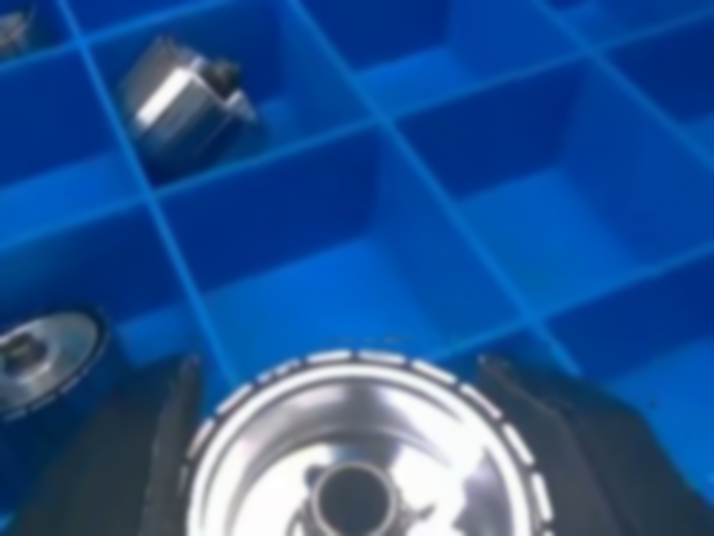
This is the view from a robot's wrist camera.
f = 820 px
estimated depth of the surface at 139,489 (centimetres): 7
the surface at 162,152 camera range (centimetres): 19
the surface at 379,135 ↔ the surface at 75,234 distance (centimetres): 7
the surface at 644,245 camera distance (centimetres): 19
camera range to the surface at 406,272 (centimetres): 18
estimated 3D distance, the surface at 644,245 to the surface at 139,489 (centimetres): 14
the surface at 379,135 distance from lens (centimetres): 18
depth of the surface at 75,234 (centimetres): 16
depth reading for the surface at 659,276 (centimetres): 16
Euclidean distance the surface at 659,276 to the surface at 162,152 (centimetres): 11
